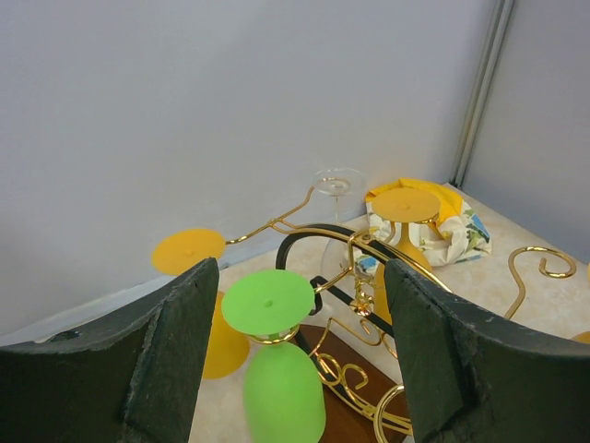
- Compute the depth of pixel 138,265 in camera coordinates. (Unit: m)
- 0.650 m.
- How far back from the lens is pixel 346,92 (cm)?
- 66.6 cm.
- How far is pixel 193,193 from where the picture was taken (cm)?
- 62.7 cm.
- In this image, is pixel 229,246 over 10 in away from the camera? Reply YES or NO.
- YES.
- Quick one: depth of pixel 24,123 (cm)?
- 45.2 cm.
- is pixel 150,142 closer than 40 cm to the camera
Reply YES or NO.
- NO.
